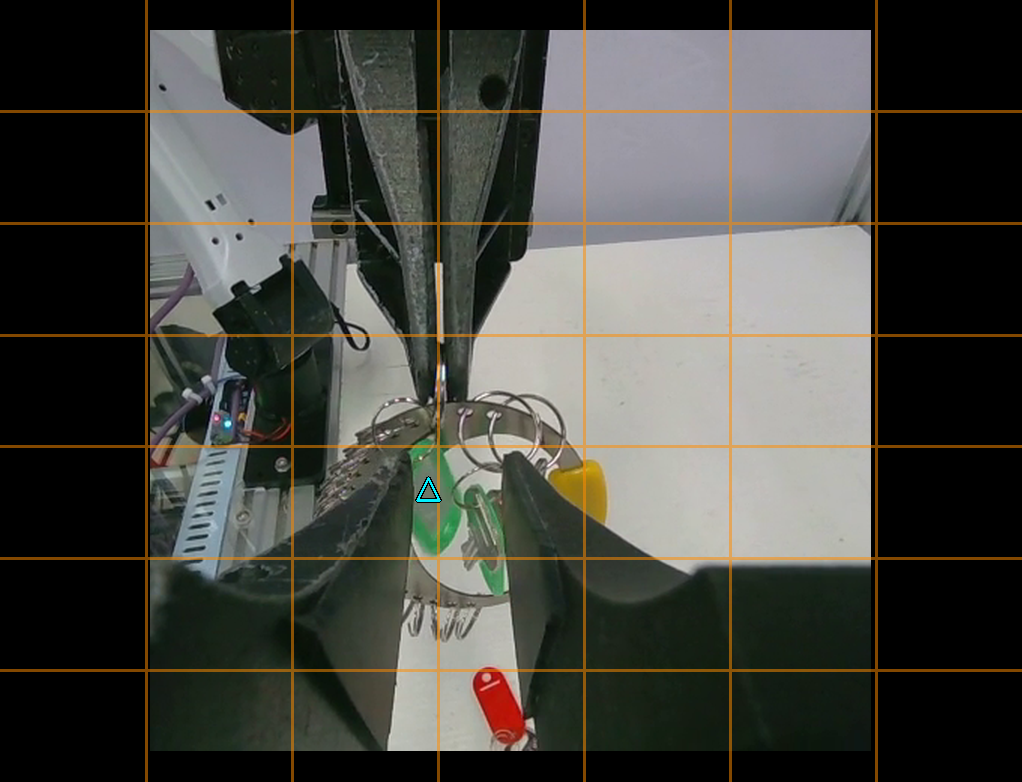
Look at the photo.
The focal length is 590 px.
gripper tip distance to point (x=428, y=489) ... 1.8 cm
